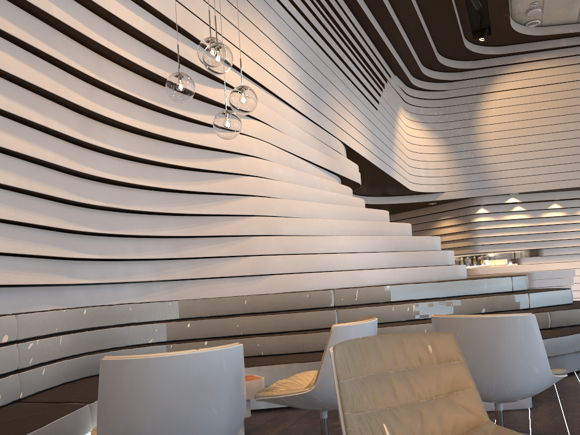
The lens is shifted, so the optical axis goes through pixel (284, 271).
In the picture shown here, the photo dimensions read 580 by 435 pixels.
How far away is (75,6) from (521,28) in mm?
10475

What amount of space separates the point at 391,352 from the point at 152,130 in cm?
263

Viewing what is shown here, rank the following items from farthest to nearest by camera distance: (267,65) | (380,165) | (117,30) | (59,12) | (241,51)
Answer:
(380,165), (267,65), (241,51), (117,30), (59,12)

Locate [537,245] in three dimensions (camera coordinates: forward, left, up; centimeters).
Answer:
(1209, -614, 63)

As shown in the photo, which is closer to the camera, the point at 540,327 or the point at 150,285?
the point at 150,285

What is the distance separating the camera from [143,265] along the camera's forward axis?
4.14 meters

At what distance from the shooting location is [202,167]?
4158 mm

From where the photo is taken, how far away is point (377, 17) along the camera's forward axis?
8.48 metres

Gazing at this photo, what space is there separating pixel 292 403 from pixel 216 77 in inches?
109

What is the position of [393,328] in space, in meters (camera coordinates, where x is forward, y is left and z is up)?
(4.47, -0.98, -0.51)

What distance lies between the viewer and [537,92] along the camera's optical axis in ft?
36.6

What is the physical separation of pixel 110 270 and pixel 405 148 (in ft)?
27.9

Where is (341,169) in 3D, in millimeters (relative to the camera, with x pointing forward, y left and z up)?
(6487, -749, 1331)

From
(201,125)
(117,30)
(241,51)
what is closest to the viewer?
(117,30)

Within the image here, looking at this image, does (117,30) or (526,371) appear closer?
(526,371)

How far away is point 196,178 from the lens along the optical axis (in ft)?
13.7

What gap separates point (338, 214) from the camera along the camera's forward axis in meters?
5.34

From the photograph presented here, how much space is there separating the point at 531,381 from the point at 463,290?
2783 mm

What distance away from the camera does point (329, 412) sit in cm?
378

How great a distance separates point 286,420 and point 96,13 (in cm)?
296

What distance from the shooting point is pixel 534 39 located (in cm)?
1085

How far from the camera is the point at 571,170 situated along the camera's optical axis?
10990 mm

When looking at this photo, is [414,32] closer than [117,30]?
No
